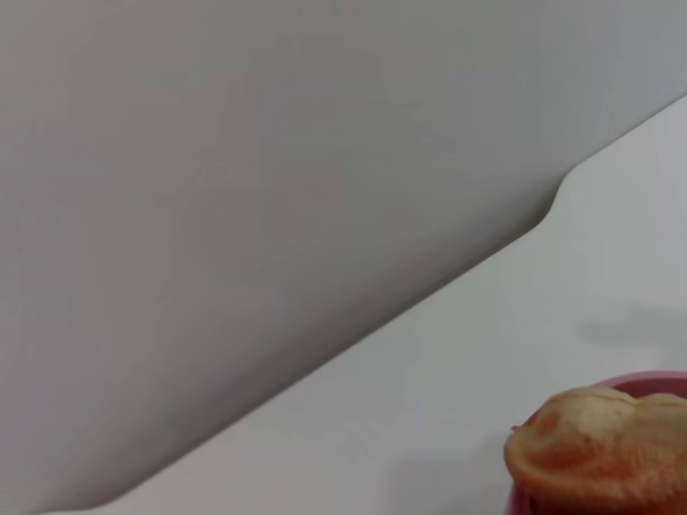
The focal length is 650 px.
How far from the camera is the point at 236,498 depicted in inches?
14.40

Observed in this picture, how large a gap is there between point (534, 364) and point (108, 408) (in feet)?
0.78

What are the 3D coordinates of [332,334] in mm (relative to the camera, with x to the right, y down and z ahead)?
(-3, 49, 429)

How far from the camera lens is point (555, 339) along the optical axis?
37.8 cm

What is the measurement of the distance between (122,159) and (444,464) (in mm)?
222

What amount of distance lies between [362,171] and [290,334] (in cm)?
11.6

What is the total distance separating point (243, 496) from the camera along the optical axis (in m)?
0.37

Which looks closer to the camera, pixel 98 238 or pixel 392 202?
pixel 98 238

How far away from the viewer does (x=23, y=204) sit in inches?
10.69

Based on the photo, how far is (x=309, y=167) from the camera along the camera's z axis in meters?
0.34

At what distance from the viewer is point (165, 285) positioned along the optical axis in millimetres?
335

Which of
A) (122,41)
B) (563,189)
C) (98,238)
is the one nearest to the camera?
(122,41)

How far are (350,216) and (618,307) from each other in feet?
0.54

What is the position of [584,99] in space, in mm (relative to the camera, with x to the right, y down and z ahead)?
(157, -102, 417)

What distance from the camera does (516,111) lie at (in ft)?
1.28

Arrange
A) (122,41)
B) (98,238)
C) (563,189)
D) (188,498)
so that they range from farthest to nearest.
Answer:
(563,189), (188,498), (98,238), (122,41)

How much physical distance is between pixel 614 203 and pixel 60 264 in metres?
0.34

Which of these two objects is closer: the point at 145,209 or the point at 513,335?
the point at 145,209

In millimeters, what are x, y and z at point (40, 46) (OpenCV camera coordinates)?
(-107, -77, 239)

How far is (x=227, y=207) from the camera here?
0.33 metres

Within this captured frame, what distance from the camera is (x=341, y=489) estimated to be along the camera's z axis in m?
0.35

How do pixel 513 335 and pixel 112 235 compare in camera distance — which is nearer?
pixel 112 235

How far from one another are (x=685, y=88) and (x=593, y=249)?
0.16 meters
